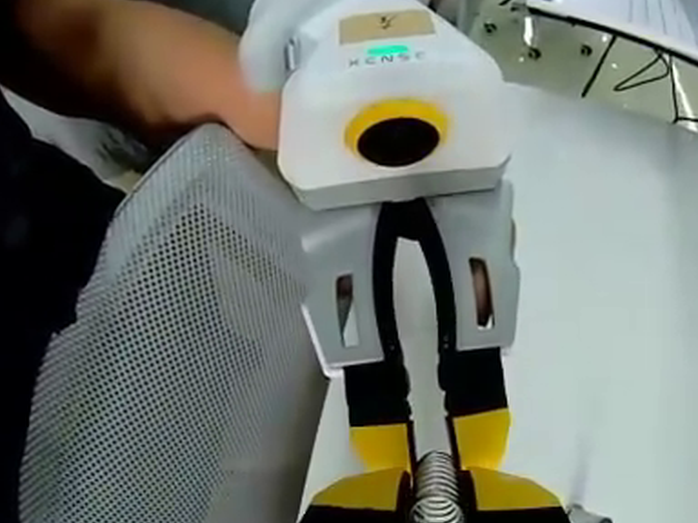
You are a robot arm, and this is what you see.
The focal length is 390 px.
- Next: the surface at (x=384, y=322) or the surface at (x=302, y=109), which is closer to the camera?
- the surface at (x=302, y=109)
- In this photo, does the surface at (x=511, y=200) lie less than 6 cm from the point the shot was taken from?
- no
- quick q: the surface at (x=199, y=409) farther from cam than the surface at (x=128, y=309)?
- yes
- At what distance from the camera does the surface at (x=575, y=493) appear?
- 20.1 cm
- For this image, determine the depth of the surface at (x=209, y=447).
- 25.2 cm
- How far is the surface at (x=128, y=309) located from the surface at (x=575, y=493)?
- 31.9 cm
